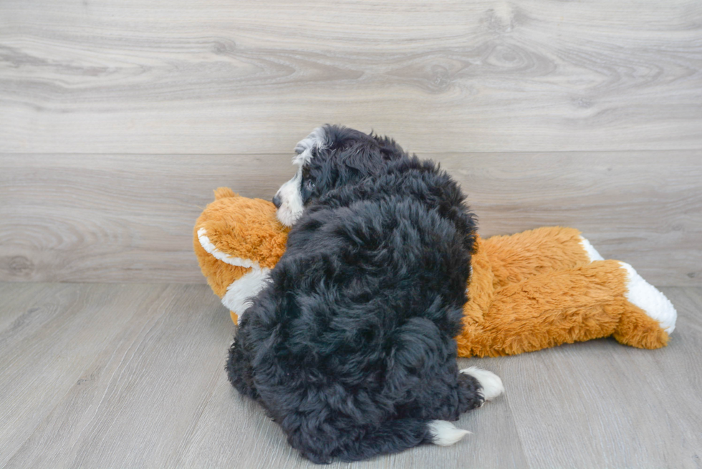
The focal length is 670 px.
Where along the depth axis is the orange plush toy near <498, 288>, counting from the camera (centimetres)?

Around 69.0 centimetres.

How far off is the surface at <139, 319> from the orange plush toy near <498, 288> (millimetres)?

Roughly 401 millimetres in a straight line.

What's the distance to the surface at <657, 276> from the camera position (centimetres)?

I'd say 80.1 centimetres.

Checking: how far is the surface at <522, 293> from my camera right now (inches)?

Approximately 26.3 inches.

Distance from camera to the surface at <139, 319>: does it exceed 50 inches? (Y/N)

N

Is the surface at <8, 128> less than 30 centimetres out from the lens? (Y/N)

N

